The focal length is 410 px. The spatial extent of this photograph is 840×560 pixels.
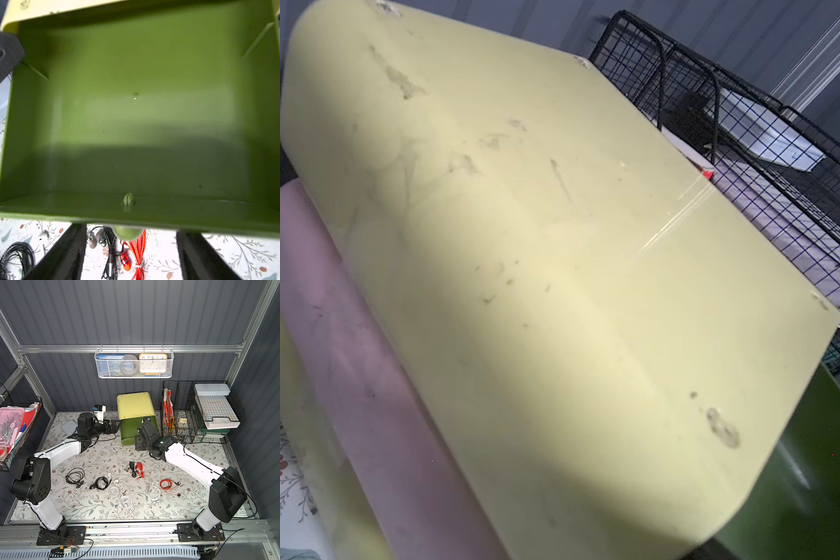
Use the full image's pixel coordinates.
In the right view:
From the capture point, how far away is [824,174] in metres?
0.67

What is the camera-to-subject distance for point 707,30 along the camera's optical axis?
502 mm

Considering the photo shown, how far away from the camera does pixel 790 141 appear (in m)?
0.56

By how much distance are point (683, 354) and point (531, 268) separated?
1.80 inches

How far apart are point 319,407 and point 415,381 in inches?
3.81

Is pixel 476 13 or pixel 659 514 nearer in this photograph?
pixel 659 514

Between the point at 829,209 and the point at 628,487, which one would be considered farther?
the point at 829,209

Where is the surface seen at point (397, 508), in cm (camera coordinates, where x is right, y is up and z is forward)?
(-6.2, -8.2, 14.5)

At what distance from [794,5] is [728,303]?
1.774 feet

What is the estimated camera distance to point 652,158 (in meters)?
0.21

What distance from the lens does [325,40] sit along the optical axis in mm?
129

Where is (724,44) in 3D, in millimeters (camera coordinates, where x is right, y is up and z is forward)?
(173, 244, 538)

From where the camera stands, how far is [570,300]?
0.350 feet

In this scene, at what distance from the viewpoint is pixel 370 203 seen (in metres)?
0.12

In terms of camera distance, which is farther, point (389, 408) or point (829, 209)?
point (829, 209)

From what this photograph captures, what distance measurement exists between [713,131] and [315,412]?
1.642 feet

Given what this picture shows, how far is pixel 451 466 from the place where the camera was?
137 millimetres
